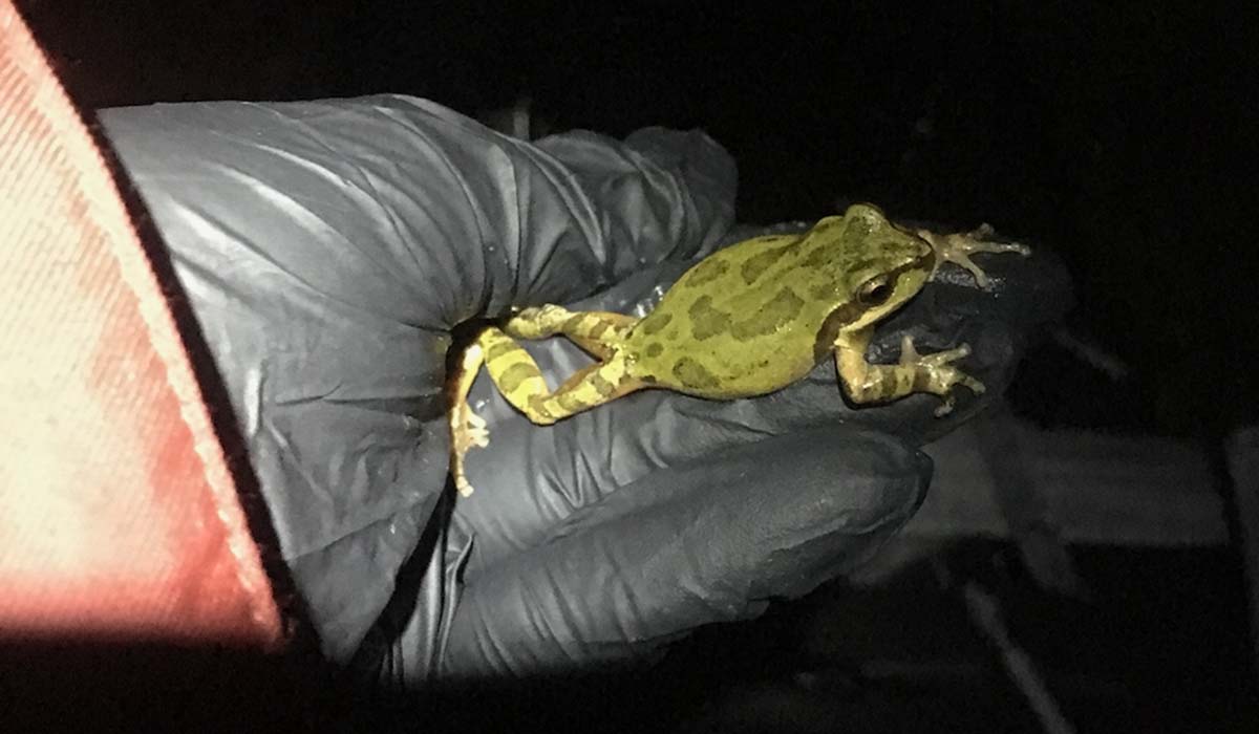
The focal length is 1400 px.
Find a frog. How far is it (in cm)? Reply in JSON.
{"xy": [741, 328], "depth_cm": 21.5}
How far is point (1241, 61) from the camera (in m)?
0.213
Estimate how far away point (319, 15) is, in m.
0.272
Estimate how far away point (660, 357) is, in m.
0.220
